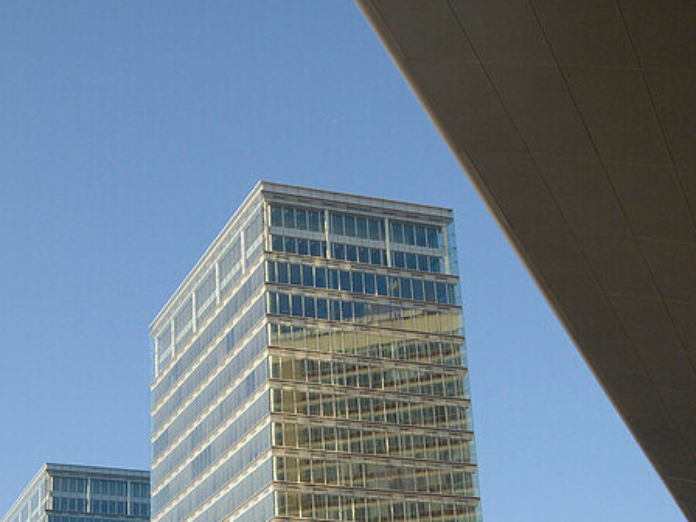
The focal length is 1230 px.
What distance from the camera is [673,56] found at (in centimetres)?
1144

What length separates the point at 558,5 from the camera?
10925 mm

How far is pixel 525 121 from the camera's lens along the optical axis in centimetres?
1279

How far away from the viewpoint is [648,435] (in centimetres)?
2185

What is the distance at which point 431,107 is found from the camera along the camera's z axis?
12675 millimetres

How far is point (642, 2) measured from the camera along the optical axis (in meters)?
10.7

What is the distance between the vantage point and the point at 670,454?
74.6ft

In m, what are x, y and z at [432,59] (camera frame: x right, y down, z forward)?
(0.76, -1.86, 11.93)

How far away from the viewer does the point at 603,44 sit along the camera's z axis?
11.4 meters

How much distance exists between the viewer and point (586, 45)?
11.5m

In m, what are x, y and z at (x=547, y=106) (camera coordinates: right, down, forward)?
(1.89, -1.47, 12.43)

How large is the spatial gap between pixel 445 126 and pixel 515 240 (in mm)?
2787

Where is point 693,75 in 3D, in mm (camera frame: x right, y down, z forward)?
(3014, -1614, 11607)
